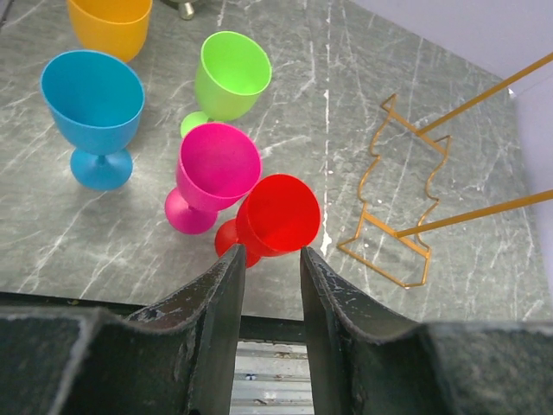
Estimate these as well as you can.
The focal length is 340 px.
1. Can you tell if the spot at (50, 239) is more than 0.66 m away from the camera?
No
